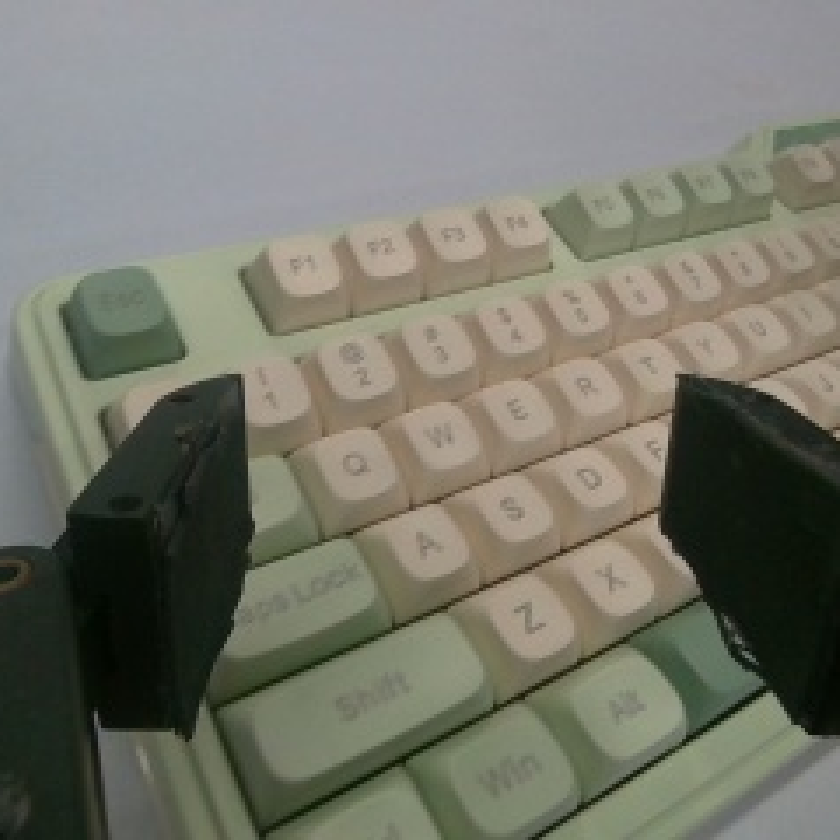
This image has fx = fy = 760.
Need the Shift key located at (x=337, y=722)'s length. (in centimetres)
I'd guess 3.9 centimetres.
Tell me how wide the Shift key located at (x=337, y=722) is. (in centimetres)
Somewhere near 1.7 centimetres.
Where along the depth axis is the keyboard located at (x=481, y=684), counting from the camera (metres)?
0.118 metres or so.
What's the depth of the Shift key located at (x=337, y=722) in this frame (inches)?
Estimated at 4.4 inches.
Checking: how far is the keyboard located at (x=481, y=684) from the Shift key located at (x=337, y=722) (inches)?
It comes to 0.9 inches.
